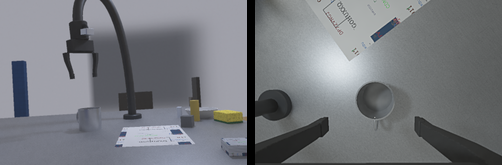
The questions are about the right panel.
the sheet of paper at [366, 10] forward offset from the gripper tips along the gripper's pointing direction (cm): 21
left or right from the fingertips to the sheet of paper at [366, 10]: left
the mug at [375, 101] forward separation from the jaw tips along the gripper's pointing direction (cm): 20
